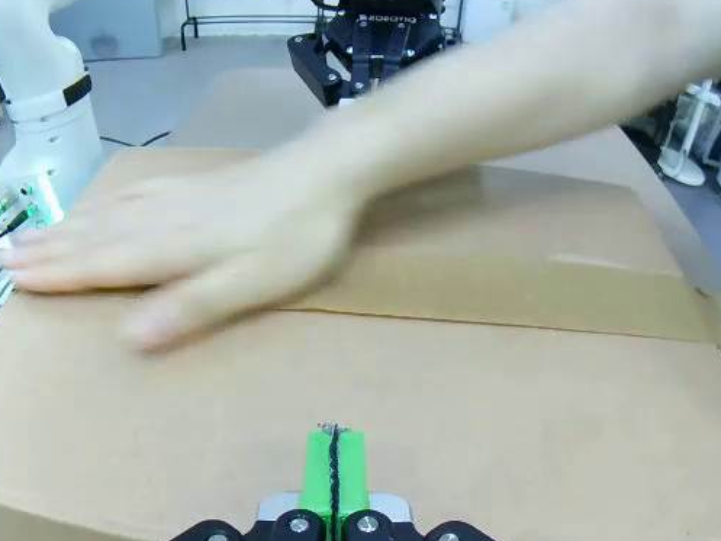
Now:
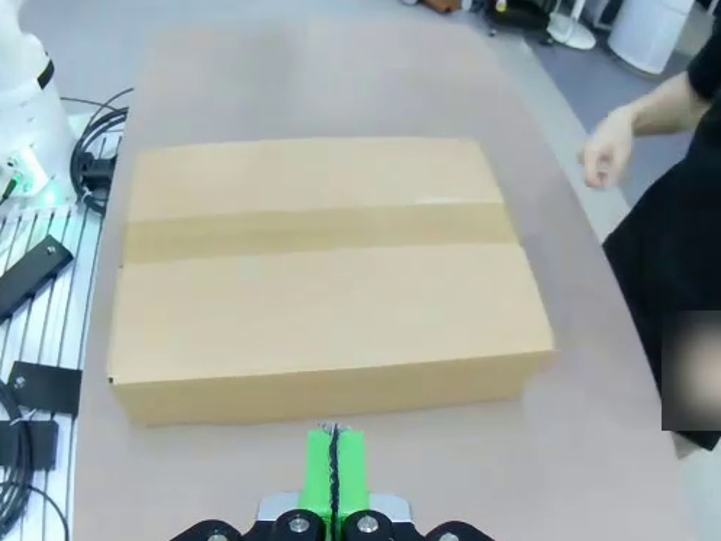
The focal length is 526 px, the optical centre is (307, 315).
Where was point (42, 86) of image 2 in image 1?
[69, 102]
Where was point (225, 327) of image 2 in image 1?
[128, 426]
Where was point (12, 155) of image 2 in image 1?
[28, 182]
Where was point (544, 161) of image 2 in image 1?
[698, 259]
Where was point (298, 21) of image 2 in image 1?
hidden
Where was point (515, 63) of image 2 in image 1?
hidden
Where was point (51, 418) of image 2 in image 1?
out of view
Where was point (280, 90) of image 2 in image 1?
hidden
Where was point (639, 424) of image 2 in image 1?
out of view
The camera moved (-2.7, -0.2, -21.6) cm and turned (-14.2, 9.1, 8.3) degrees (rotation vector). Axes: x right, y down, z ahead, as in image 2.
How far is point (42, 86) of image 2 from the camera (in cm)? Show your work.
Same point in image 1: (69, 102)
Lens distortion: too large to triangulate
Depth ≈ 66.0 cm
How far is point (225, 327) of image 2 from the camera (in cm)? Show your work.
Same point in image 1: (128, 426)
Lens distortion: too large to triangulate
Depth ≈ 38.6 cm
